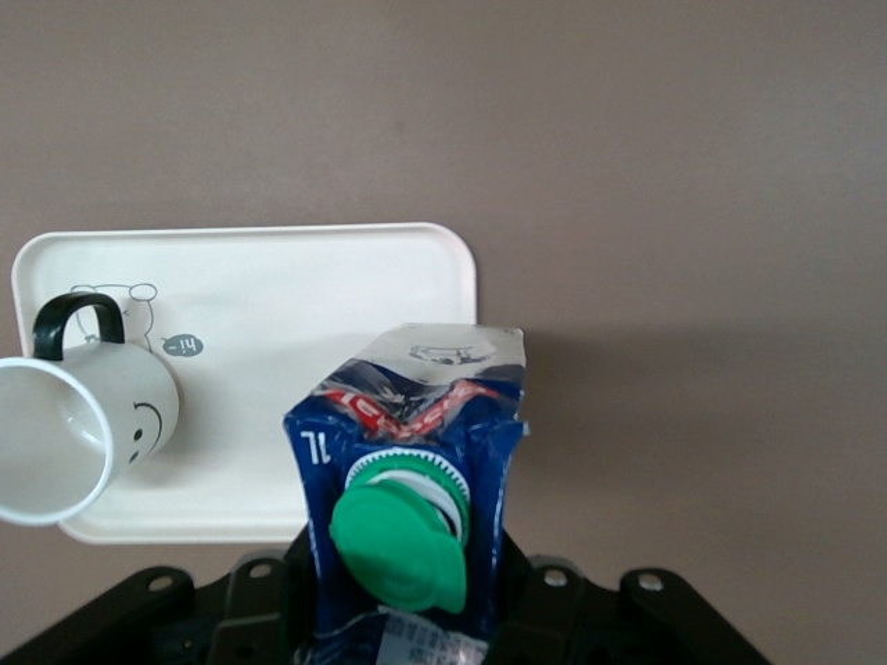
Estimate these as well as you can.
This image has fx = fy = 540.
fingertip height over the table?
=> 21.3 cm
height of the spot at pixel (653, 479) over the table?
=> 0.0 cm
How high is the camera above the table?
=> 36.5 cm
